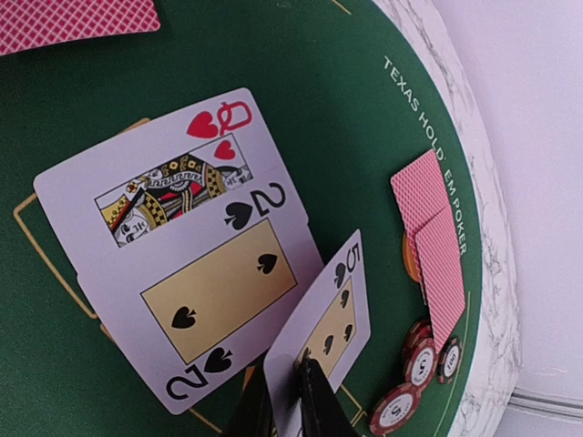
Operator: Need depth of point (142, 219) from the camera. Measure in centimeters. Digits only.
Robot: 9.5
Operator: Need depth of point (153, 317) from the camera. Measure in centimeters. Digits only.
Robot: 9.5
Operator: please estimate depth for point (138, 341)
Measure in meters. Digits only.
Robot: 0.091
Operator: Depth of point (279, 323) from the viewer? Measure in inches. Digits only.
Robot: 4.9
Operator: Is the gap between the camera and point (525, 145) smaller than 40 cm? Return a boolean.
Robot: True
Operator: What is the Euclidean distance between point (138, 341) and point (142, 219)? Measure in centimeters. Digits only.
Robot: 4.1
